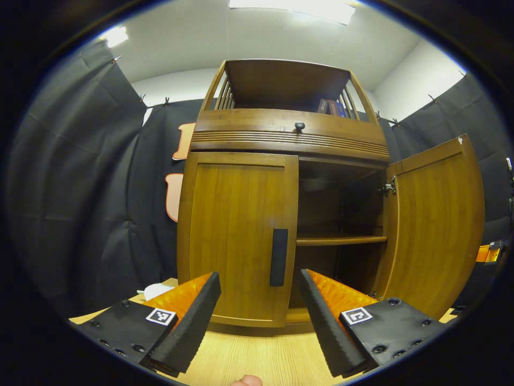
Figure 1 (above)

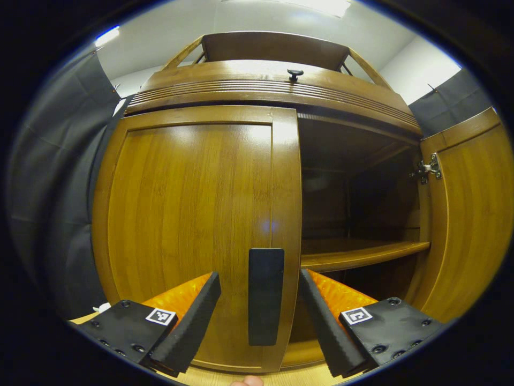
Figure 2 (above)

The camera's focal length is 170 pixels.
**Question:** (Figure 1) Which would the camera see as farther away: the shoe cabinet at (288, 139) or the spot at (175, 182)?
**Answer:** the spot at (175, 182)

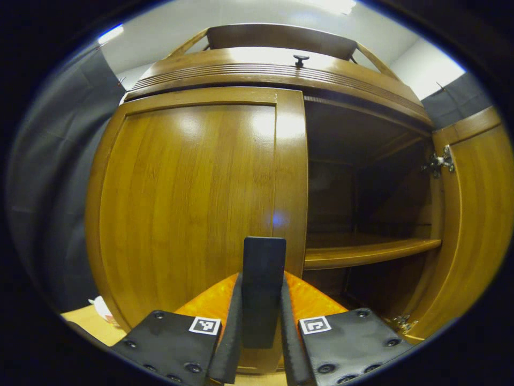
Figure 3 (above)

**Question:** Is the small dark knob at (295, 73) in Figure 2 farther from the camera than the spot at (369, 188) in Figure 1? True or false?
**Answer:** false

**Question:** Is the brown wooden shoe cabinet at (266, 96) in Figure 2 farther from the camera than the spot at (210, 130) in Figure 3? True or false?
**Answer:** true

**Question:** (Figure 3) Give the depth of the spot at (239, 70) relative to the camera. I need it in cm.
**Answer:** 18.5cm

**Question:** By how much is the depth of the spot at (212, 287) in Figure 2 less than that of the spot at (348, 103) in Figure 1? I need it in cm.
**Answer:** 49.5cm

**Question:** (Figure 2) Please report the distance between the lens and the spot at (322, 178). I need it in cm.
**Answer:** 54.5cm

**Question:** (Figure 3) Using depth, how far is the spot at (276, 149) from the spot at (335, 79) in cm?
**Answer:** 17.8cm

